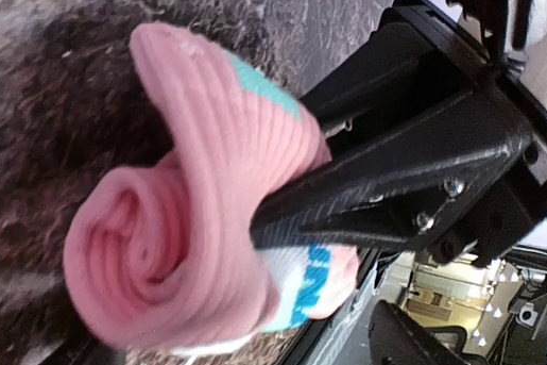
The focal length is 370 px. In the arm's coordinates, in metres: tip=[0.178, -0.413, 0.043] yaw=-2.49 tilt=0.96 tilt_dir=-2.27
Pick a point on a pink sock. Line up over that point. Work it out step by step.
Pink sock: at (167, 272)
Where the gripper would land: (247, 325)
Offset right in the picture ≈ -0.021 m
Offset up in the picture ≈ 0.029 m
Picture right, in the arm's axes = (cos(yaw), sin(yaw)) = (cos(-2.49), sin(-2.49)) = (-0.795, -0.606)
Picture up, in the arm's axes = (-sin(yaw), cos(yaw)) = (0.606, -0.795)
Move = offset right × picture right + offset up × picture up = -0.021 × (-0.795, -0.606) + 0.029 × (0.606, -0.795) = (0.034, -0.010) m
Target = tip + move = (0.178, -0.413) + (0.034, -0.010) = (0.212, -0.423) m
Distance to move = √(0.034² + (-0.010)²) = 0.035 m
Lined up before moving (within 0.02 m)? 0.035 ≥ 0.02, so no
